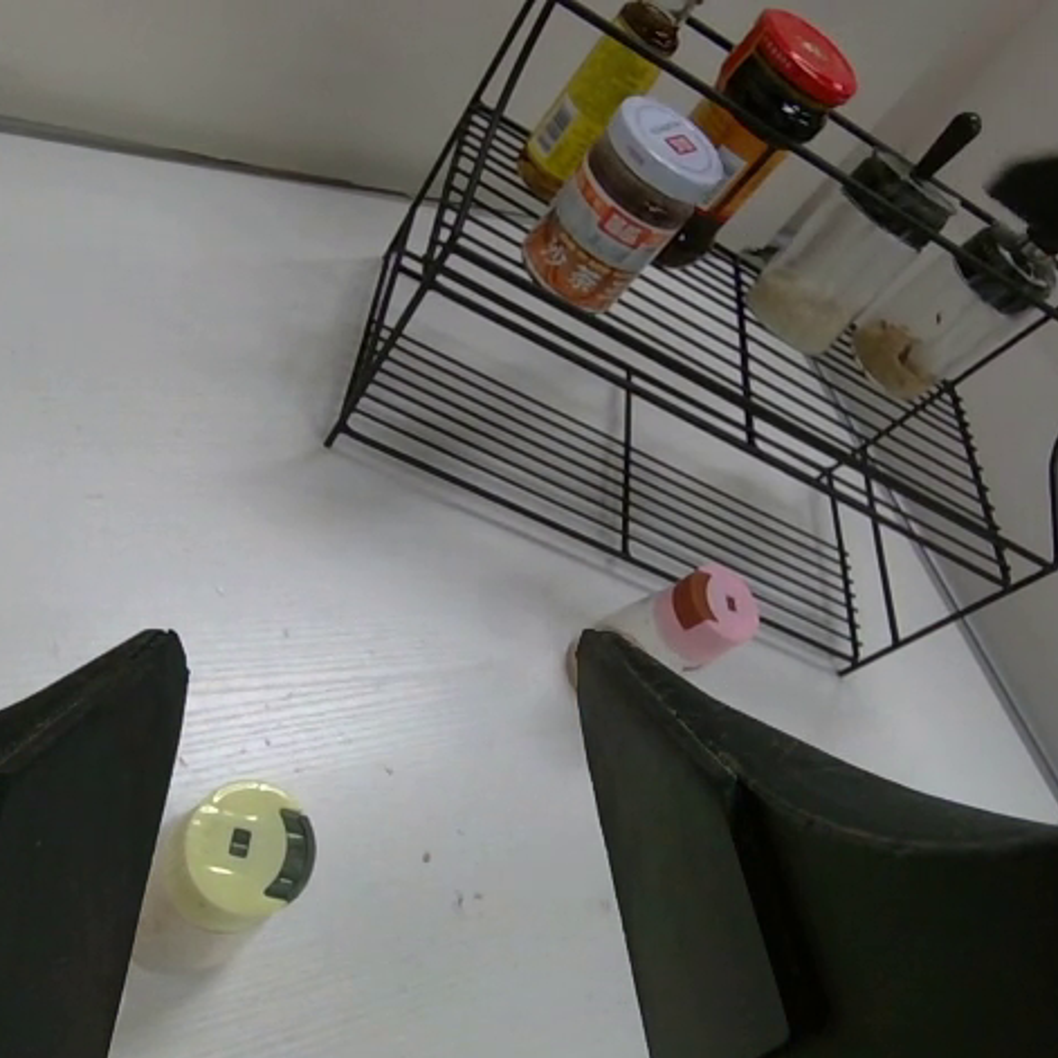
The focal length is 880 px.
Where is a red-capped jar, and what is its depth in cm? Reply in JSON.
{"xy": [789, 73], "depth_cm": 44.5}
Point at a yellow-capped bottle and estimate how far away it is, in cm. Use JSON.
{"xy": [614, 73], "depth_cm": 46.5}
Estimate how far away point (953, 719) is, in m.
0.688
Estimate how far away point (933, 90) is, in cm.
82.8
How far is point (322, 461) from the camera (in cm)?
53.6
